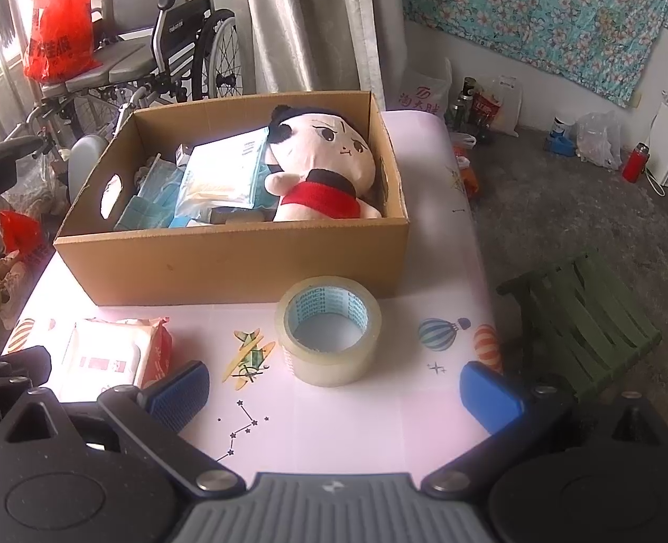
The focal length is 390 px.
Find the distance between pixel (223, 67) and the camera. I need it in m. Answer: 1.205 metres.
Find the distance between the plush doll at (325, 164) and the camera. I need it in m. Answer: 0.467 metres.
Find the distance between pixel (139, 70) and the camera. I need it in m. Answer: 0.902 metres.
